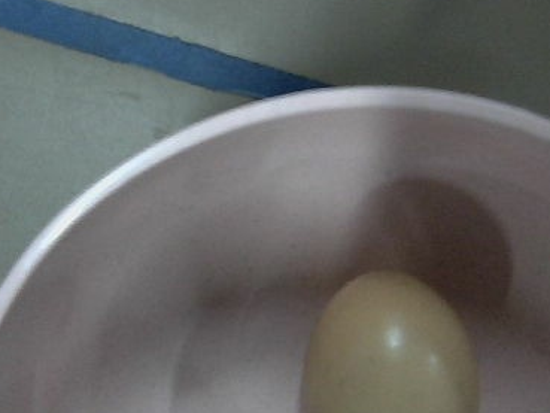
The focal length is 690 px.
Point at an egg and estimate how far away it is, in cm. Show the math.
Position in the image: (389, 379)
Endpoints: (301, 391), (477, 391)
Size in the image = 477 − 301 = 176 px
True size ≈ 4.2 cm
Depth = focal length × true size / size in the image = 690 × 4.2 / 176 = 16.5 cm
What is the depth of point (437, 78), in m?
0.180
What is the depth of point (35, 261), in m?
0.121
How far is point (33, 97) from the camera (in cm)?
18.1
